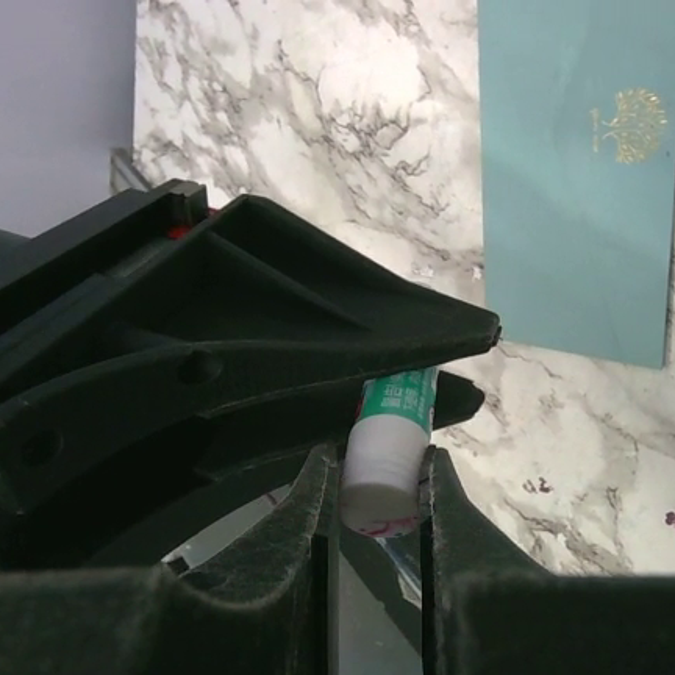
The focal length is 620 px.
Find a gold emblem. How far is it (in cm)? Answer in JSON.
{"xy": [638, 124], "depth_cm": 27.2}
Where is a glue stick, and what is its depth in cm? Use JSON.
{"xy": [391, 433], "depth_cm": 14.2}
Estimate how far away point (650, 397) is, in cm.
30.4
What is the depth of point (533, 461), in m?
0.371
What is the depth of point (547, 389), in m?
0.348
